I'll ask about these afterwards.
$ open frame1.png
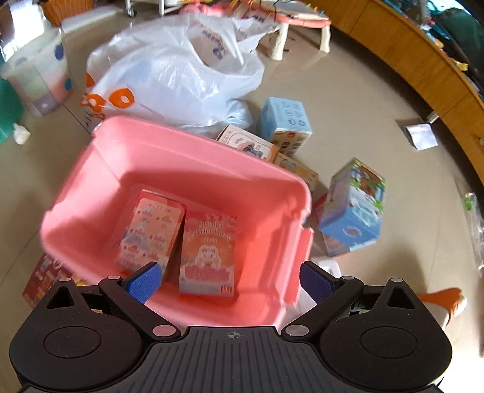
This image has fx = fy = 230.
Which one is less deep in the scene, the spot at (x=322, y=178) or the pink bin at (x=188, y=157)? Between the spot at (x=322, y=178) and the pink bin at (x=188, y=157), the lens is nearest to the pink bin at (x=188, y=157).
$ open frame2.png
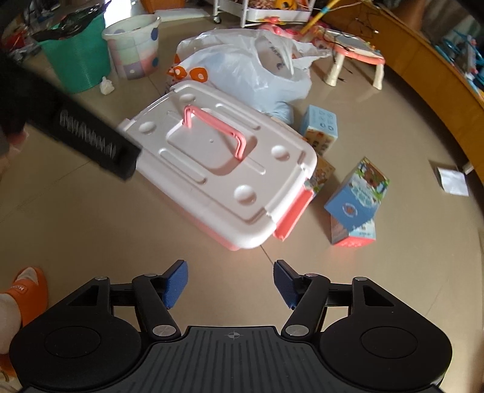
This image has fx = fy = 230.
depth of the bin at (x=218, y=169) In camera coordinates, the bin at (x=218, y=169) has a depth of 0.29 meters.
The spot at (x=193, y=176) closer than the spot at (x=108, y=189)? Yes.
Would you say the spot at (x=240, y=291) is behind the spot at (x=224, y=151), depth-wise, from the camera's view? Yes.
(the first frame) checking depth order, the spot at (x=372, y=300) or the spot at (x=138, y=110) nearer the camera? Of the two, the spot at (x=372, y=300) and the spot at (x=138, y=110), the one nearest the camera is the spot at (x=372, y=300).
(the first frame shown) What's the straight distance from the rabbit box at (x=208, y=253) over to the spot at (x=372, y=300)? Straight-line distance, the rabbit box at (x=208, y=253) to the spot at (x=372, y=300): 0.23 meters.
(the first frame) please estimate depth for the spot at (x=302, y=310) Along the camera's viewing axis, the spot at (x=302, y=310) is 0.34 meters out.
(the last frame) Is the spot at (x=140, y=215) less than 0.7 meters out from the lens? Yes.
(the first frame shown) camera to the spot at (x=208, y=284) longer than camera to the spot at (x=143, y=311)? Yes.
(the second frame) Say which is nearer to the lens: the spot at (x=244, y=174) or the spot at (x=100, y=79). For the spot at (x=244, y=174) versus the spot at (x=100, y=79), closer to the camera is the spot at (x=244, y=174).
